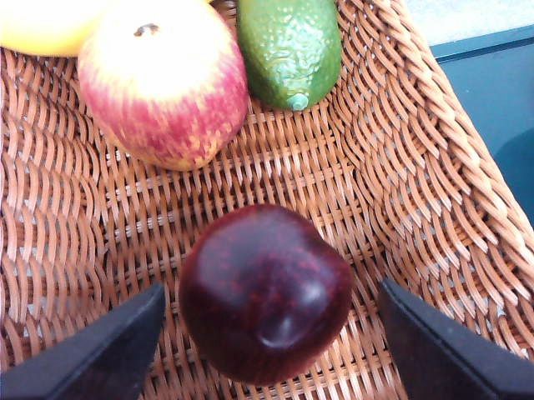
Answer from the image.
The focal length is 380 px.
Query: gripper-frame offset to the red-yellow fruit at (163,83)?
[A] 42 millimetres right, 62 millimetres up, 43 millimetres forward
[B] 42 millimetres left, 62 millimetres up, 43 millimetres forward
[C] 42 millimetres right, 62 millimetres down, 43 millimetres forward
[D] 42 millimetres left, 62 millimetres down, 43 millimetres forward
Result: B
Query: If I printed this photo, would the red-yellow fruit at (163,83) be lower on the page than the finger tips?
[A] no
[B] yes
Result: A
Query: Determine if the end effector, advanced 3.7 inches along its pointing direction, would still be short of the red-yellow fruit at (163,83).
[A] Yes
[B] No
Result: B
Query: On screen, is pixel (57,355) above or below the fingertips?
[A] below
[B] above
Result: A
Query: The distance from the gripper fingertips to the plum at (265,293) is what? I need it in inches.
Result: 0.3 inches
